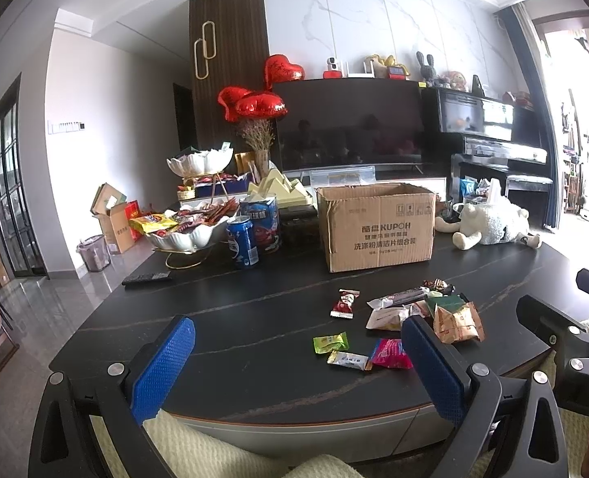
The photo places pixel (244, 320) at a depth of 0.399 m.
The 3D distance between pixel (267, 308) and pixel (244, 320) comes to 0.046 m.
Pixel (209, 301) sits 0.459 m from the camera.
